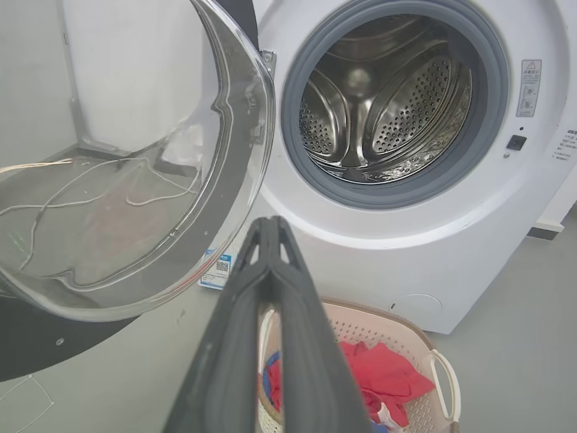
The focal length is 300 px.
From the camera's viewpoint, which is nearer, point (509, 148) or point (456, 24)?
point (456, 24)

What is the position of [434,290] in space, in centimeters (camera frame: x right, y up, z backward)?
(30.6, -15.6, -63.8)

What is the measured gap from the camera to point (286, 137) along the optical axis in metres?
0.501

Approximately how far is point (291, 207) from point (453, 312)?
43.7 cm

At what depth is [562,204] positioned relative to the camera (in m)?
1.101

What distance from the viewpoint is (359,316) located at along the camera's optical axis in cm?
58.6

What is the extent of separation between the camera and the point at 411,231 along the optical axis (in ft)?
1.897

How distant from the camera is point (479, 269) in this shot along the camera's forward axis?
1.952ft

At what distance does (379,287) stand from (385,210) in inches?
7.31

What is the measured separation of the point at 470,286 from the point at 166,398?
626 millimetres

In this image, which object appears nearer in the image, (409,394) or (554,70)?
(554,70)

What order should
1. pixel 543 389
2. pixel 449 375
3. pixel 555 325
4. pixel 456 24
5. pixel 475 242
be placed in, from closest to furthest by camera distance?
1. pixel 456 24
2. pixel 449 375
3. pixel 475 242
4. pixel 543 389
5. pixel 555 325

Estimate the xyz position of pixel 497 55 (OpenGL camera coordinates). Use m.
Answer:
(0.292, 0.225, -0.408)

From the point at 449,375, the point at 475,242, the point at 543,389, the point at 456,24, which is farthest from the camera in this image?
the point at 543,389

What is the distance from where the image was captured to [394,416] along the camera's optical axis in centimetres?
45.8

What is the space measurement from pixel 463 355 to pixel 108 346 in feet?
2.575

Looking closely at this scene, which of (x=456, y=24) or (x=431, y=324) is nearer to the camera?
(x=456, y=24)

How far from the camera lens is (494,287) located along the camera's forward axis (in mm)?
915

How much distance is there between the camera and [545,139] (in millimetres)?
457

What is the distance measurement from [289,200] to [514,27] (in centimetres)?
41.7

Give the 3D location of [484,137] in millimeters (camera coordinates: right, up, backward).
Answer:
(310, 126, -474)

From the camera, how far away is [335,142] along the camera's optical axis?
87.9 cm

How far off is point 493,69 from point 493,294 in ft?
2.382
